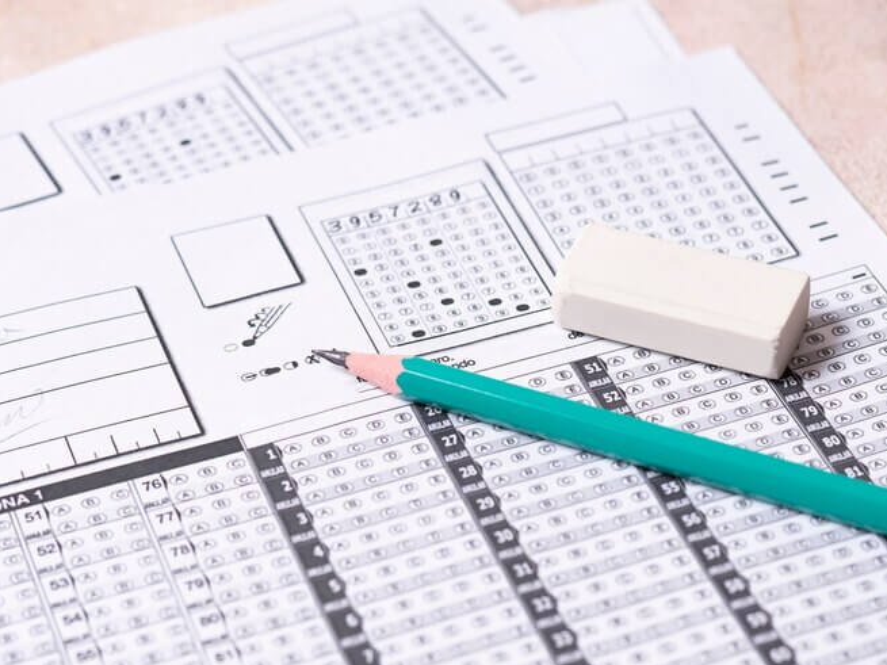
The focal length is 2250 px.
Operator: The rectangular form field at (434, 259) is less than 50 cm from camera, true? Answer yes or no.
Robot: Yes.
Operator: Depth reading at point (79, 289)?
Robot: 36.7 cm.
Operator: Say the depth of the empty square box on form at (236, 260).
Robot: 37.1 cm.
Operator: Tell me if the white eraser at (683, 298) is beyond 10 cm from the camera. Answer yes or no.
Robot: Yes.
